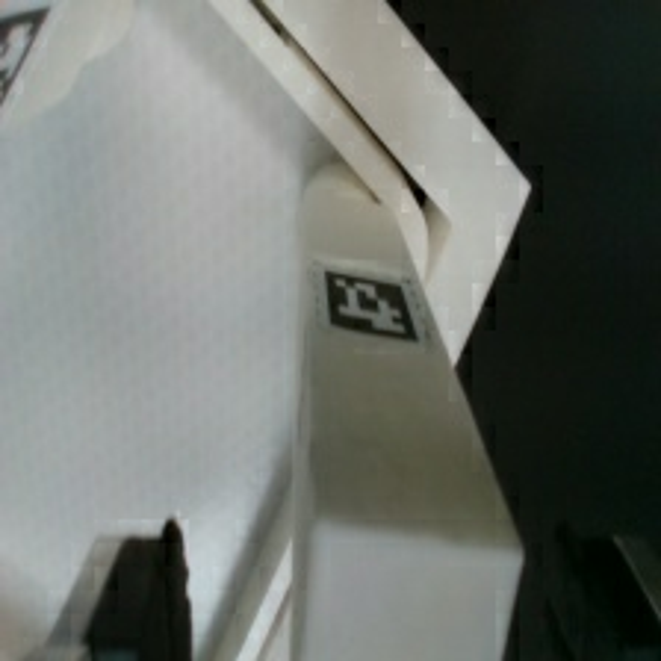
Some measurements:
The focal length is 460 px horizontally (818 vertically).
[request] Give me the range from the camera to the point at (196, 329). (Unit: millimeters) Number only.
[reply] 194
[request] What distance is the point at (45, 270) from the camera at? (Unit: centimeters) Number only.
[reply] 18.3
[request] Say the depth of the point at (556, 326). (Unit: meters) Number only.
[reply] 0.207
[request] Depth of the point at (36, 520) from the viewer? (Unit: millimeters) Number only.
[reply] 207
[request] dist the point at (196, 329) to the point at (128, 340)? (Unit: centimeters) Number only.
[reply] 2.8
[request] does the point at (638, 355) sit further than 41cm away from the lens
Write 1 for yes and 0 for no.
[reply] 0
